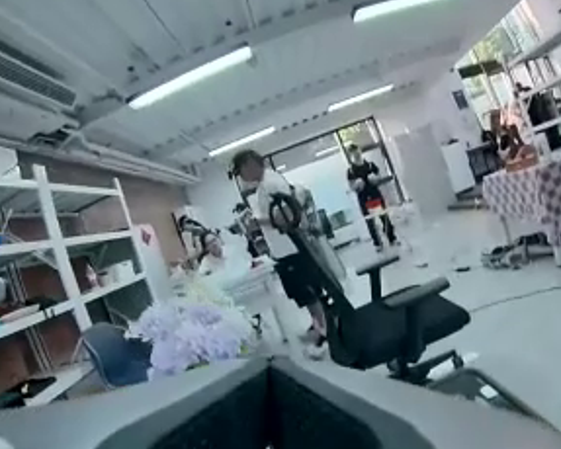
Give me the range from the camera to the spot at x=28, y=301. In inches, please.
approximately 58.4 in
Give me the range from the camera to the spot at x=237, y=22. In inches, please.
approximately 92.6 in
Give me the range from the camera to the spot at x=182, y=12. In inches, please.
approximately 77.9 in
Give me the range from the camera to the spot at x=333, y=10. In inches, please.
approximately 96.0 in
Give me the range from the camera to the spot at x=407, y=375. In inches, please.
approximately 52.8 in
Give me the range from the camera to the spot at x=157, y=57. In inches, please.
approximately 95.0 in
